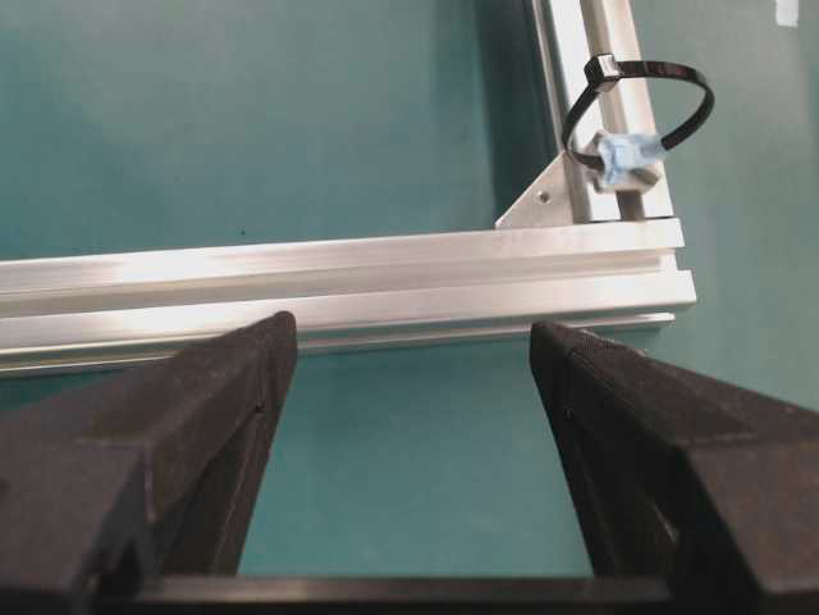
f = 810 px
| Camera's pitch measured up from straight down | 19° |
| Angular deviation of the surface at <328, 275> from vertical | 44° |
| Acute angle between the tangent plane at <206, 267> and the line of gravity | 87° |
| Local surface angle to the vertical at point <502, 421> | 90° |
